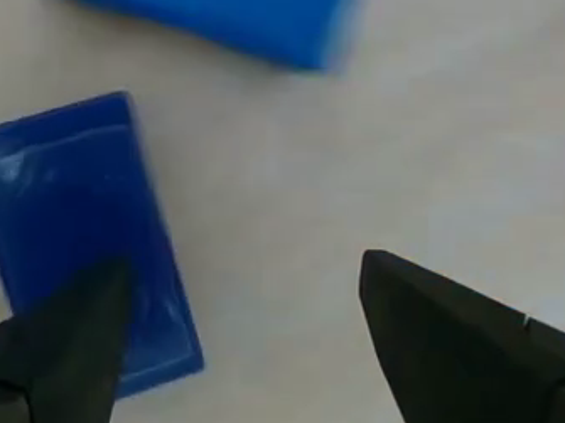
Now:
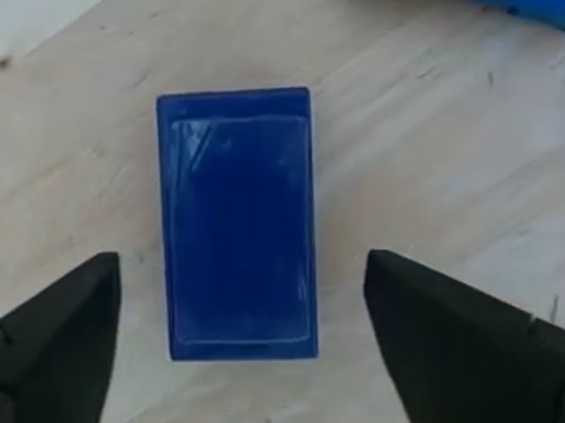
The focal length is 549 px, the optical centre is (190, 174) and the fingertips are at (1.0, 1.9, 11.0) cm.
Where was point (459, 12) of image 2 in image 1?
[181, 34]
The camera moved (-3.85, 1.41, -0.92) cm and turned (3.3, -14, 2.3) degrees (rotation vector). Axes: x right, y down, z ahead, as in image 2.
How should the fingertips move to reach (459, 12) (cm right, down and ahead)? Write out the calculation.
Same point in image 1: (181, 34)
Lens distortion: small
Corrected for the turn = (181, 34) rotated by (-3.3, 14, -2.3) degrees = (311, 62)
Parallax in x = 311 - 459 = -148 px
Pixels from centre = 311 - 190 = 121 px
Depth = (focal length · move right - pixels from centre · move ahead) / parallax = (549 · (-3.85) - 121 · (-0.92)) / (-148) = (-2113.65 - (-111.32)) / (-148) = -2002.33 / (-148) = 13.5 cm
Right of the camera = (x - centre x) · depth / focal length = (459 - 190) · 13.5 / 549 = 6.6 cm
Down from the camera = (y - centre y) · depth / focal length = (12 - 174) · 13.5 / 549 = -4.0 cm
Offset = (right, down, depth) - fingertips = (6.6, -4.0, 13.5) - (1.0, 1.9, 11.0) = (5.6, -5.9, 2.5) cm
Between the fingers? no
